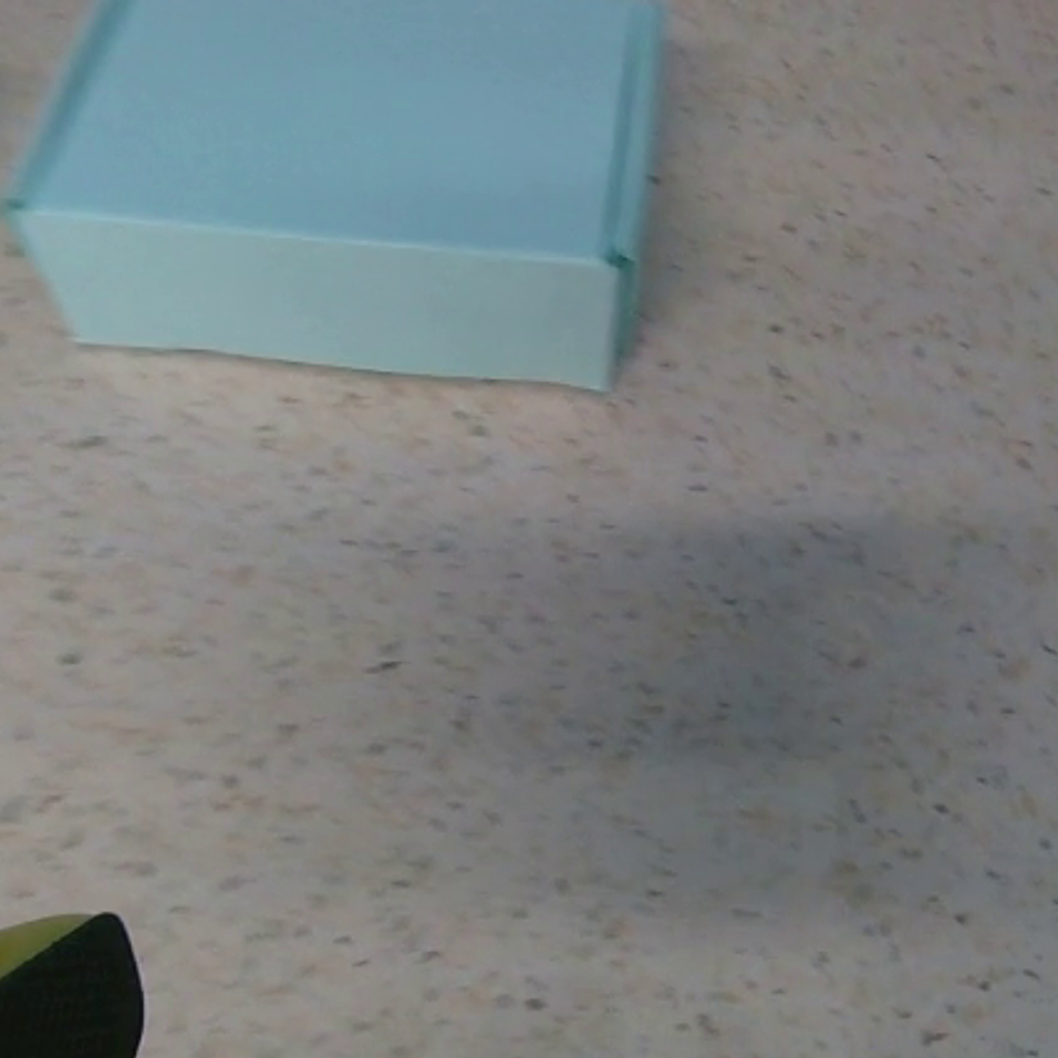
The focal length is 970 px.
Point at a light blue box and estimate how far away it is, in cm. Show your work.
Location: (355, 184)
Edge pixels: (30, 147), (645, 196)
Size in pixels = √((645 − 30)² + (196 − 147)²) = 617 px
Physical size ≈ 15.3 cm
Distance = focal length × physical size ÷ size in pixels = 970 × 15.3 ÷ 617 = 24.1 cm
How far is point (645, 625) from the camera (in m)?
0.24
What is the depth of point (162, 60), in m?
0.25
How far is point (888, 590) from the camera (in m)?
0.24
